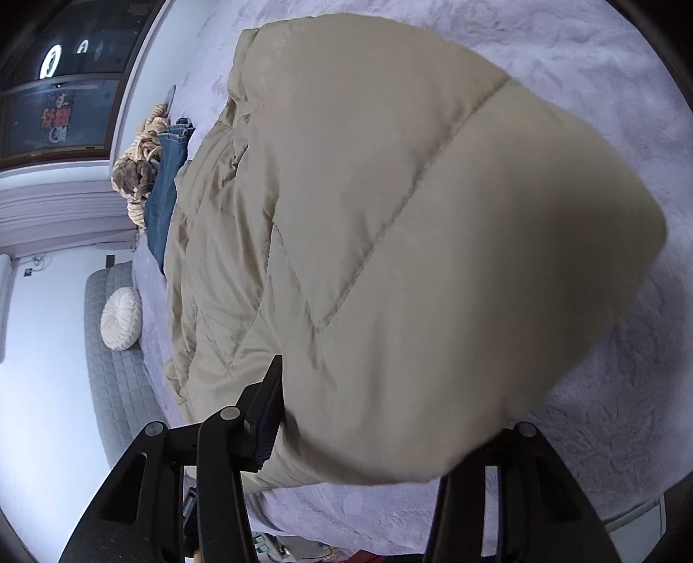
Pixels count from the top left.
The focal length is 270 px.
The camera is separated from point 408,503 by 6.2 in.
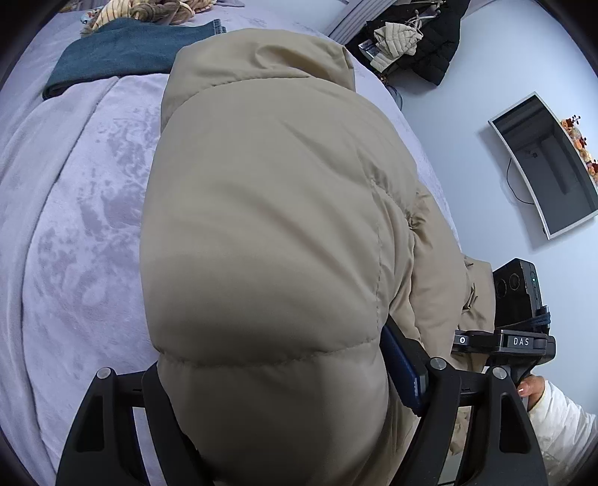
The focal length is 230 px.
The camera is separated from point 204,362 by 2.4 in.
